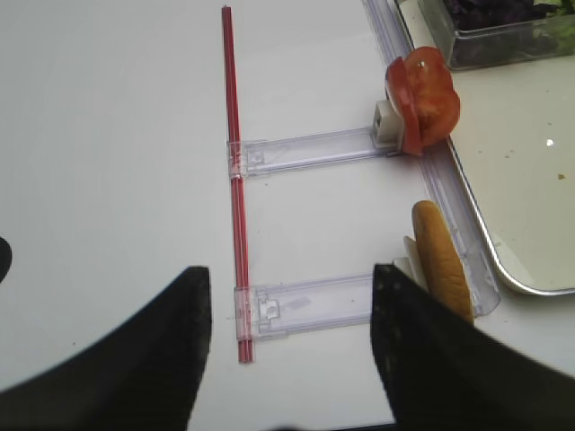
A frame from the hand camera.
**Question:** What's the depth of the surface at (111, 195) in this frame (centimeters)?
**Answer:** 39.5 centimeters

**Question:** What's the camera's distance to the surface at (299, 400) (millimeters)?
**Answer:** 297 millimeters

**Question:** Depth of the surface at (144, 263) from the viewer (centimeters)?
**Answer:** 35.8 centimeters

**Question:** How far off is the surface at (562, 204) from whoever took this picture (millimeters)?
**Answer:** 352 millimeters

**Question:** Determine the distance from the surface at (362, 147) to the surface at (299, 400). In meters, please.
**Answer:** 0.216 meters

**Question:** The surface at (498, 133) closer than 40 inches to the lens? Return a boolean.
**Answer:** true

